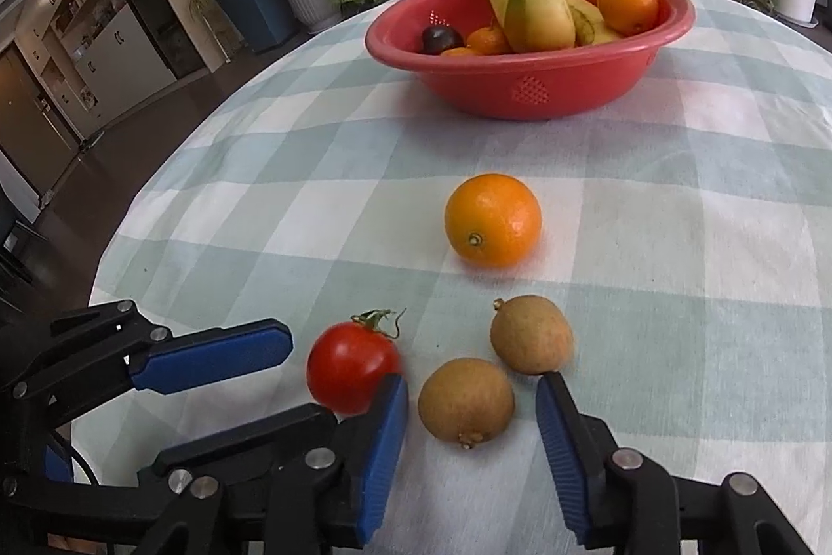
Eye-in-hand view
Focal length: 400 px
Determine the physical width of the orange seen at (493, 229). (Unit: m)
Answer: 0.035 meters
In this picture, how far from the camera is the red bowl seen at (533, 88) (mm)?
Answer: 166 millimeters
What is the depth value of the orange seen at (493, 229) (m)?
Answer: 0.134 meters
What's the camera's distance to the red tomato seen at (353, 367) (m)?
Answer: 0.120 meters
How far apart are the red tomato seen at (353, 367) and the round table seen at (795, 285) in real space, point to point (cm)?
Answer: 16.4 centimeters
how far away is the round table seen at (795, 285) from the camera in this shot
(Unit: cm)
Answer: 11.7 centimeters
